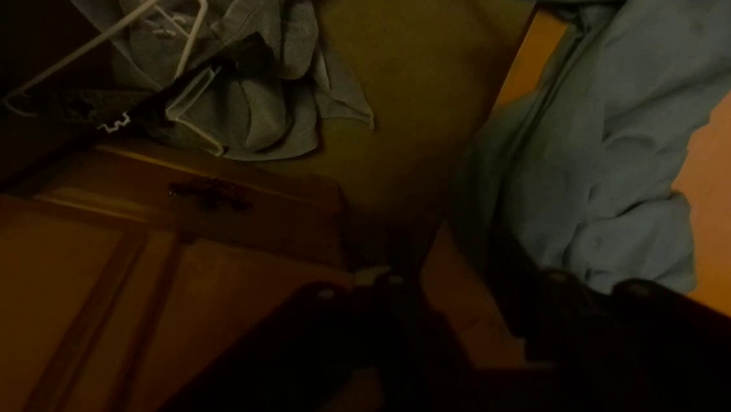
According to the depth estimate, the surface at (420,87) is 78.3cm from the camera.
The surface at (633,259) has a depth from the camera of 44.2cm.
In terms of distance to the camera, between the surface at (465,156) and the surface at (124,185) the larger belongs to the surface at (124,185).
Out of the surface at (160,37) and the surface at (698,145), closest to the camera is the surface at (698,145).
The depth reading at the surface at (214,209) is 61.4cm.
